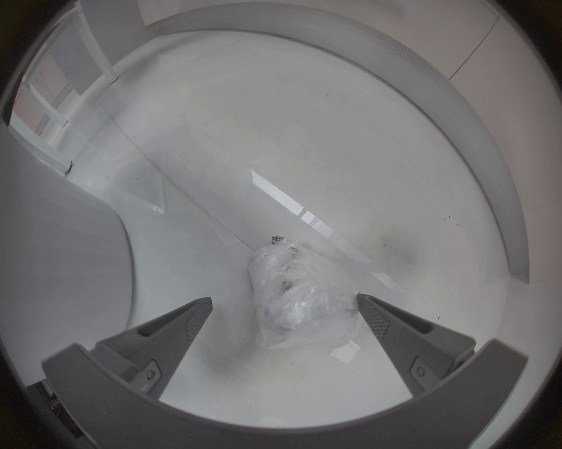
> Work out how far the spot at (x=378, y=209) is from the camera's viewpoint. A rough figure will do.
Roughly 6 in
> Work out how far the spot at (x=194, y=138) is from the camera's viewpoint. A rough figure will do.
Roughly 6 in
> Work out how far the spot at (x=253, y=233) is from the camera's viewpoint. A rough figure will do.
Roughly 6 in
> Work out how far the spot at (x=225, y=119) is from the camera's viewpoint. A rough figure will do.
Roughly 6 in
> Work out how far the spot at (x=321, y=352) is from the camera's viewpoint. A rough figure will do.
Roughly 5 in
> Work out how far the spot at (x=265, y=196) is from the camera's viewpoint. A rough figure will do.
Roughly 6 in
